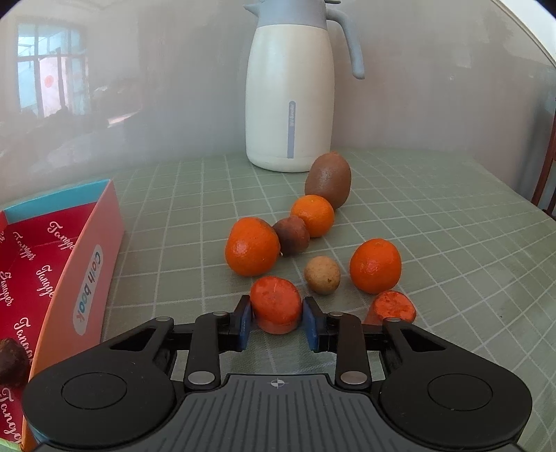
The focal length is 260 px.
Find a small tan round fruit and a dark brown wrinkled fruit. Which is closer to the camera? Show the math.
Small tan round fruit: pixel (322, 275), depth ≈ 16.9 cm
Dark brown wrinkled fruit: pixel (292, 235), depth ≈ 19.7 cm
Depths: 16.9 < 19.7
Closer to the camera: small tan round fruit
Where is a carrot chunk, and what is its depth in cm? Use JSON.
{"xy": [275, 305], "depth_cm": 13.2}
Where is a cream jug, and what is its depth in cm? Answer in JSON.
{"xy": [288, 104], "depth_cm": 29.4}
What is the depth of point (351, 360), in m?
0.07
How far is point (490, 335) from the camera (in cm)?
13.7
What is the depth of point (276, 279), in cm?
14.3
